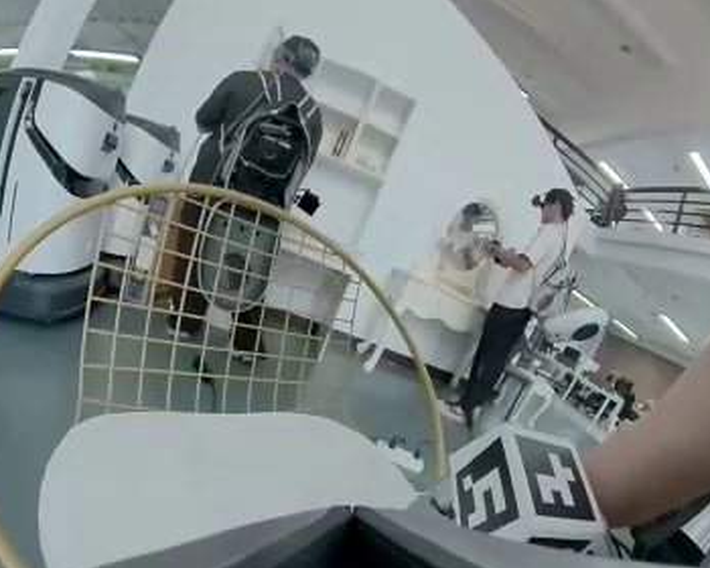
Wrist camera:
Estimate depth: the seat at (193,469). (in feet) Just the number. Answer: 0.9
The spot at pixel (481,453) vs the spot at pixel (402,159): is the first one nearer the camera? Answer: yep
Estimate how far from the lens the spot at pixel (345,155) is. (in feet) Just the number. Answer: 7.1
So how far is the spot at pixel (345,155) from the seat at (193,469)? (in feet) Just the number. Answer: 7.3
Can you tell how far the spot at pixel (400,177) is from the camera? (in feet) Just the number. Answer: 7.6
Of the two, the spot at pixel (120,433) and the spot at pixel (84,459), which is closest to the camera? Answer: spot at pixel (84,459)
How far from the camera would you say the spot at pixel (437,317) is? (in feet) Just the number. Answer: 7.1
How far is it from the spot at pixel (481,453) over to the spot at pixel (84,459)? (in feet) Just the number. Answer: 1.1
